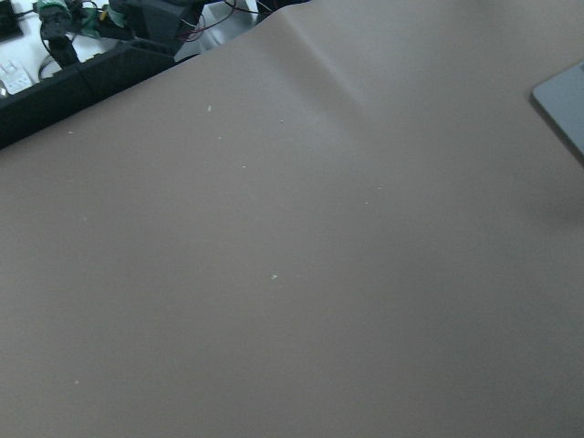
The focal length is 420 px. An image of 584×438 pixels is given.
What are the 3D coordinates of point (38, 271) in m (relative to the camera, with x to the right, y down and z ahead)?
(-0.264, 0.052, 0.440)

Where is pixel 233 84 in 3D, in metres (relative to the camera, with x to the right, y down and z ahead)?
(-0.074, -0.171, 0.529)

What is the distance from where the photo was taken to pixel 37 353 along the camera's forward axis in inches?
16.29

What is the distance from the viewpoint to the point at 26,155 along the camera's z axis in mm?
483

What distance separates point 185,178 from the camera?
0.484 metres

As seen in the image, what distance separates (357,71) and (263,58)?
122 millimetres

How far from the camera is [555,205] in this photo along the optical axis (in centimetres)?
50.0

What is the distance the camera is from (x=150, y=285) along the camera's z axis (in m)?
0.443

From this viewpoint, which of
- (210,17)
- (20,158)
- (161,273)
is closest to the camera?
(161,273)

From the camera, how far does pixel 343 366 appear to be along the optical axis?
42.8 centimetres

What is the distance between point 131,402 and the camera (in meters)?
0.404

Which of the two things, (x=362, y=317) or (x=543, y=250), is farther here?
(x=543, y=250)

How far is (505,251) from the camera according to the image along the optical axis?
1.570 feet

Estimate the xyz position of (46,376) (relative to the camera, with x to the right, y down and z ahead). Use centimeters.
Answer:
(-23.7, 14.9, 40.7)

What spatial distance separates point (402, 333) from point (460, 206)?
164mm

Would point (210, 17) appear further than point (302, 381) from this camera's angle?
Yes

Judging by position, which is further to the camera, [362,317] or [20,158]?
[20,158]

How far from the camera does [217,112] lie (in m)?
0.514

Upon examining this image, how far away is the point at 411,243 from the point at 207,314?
0.769 ft

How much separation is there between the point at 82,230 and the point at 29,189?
0.080 meters

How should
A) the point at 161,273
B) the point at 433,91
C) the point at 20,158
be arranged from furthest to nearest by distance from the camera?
the point at 433,91 > the point at 20,158 > the point at 161,273

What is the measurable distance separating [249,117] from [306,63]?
0.354ft

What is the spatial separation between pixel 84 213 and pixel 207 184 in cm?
13.6
